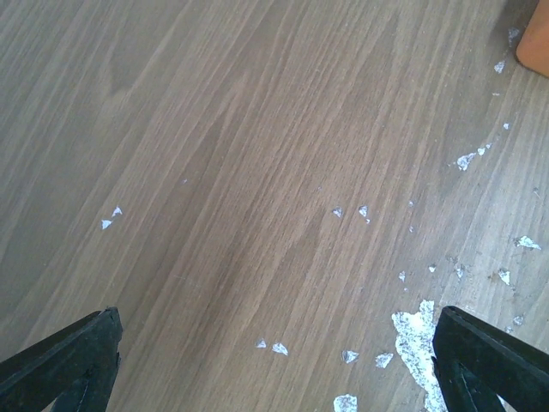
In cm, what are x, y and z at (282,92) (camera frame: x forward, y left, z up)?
(20.8, -0.6, 7.3)

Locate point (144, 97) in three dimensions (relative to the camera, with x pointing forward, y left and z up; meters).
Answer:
(0.208, 0.080, 0.070)

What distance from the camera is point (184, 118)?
206 mm

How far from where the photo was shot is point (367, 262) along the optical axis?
0.194 m

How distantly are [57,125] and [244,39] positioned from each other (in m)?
0.129

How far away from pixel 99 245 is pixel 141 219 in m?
0.028

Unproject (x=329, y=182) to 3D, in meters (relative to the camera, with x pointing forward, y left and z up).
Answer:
(0.201, -0.034, 0.016)

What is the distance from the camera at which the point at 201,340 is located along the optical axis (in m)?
0.189

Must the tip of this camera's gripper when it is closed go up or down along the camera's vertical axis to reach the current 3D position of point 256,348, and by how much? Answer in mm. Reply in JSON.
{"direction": "down", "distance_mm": 44}

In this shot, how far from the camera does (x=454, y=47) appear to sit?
0.212 metres

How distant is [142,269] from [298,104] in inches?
5.32

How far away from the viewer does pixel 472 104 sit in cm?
20.7

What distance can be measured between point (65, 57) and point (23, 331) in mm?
168

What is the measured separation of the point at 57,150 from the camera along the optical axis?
0.669 ft

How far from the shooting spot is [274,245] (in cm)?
19.6

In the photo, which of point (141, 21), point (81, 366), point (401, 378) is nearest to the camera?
point (81, 366)

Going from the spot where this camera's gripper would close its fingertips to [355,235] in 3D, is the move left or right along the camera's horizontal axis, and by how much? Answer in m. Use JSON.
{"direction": "right", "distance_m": 0.047}

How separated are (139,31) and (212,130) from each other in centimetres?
8.3

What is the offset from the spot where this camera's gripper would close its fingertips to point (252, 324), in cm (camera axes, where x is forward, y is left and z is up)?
(9.4, 1.2, -3.0)

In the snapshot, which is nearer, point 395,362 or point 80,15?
point 395,362

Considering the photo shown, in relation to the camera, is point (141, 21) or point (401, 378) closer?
point (401, 378)

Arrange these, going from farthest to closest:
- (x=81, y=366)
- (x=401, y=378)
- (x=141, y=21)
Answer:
(x=141, y=21), (x=401, y=378), (x=81, y=366)

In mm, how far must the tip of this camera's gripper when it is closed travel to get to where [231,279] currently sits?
101

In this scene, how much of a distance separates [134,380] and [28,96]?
184 mm

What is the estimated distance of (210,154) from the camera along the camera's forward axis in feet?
0.667

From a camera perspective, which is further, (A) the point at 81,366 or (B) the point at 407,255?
(B) the point at 407,255

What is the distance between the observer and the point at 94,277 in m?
0.194
